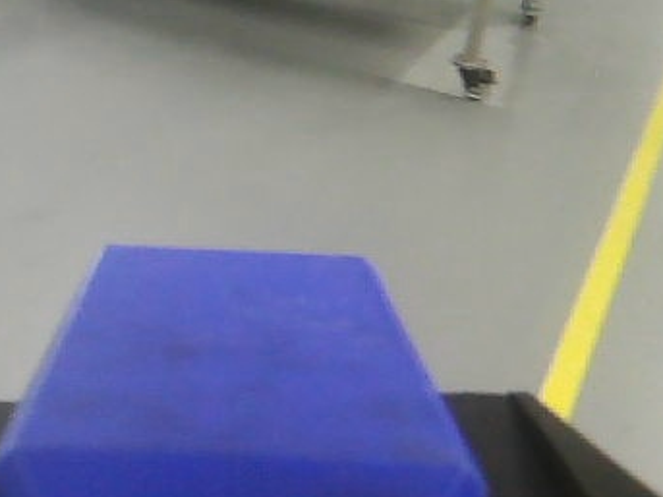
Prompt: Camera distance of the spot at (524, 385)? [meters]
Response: 1.672 m

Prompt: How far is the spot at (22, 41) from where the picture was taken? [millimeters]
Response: 2645 mm

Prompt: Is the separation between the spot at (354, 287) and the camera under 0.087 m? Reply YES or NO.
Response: NO

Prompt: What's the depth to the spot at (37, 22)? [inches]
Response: 109.3 in

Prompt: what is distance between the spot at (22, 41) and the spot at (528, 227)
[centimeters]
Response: 150.5 cm

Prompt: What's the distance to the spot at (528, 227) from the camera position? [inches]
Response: 82.8 in

